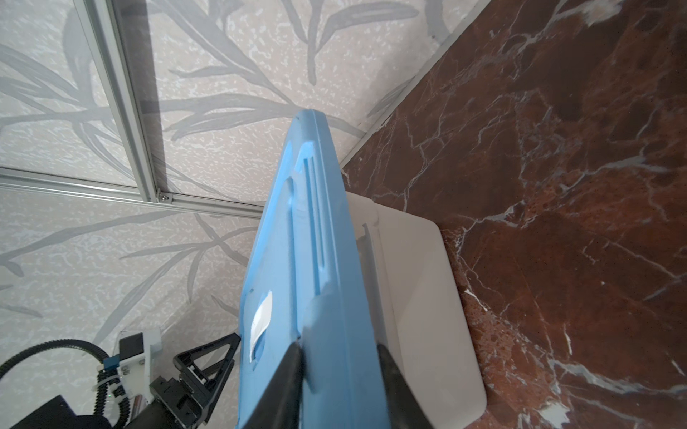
> Of the surface at [345, 382] and the surface at [230, 169], which is a longer way from the camera?
The surface at [230, 169] is the more distant one.
> In three-dimensional space, how far apart are the surface at [230, 169] and the surface at [186, 255]? (in inches)
They're about 10.0 inches apart.
> Determine whether the surface at [392, 54] is positioned at a distance of less than 8.2 inches from the camera. Yes or no?
no
> Need depth of the surface at [148, 138] from the camera. (in inches)
Its depth is about 18.6 inches.
> How far is the surface at [186, 255] from where the picture was taken? (in inches)
25.2 inches from the camera.
> Let me know the depth of the surface at [544, 340]. (in inches)
Somewhere near 7.6 inches.
> Distance of the surface at [365, 80] from the lens? (in inches)
I'd say 15.6 inches.
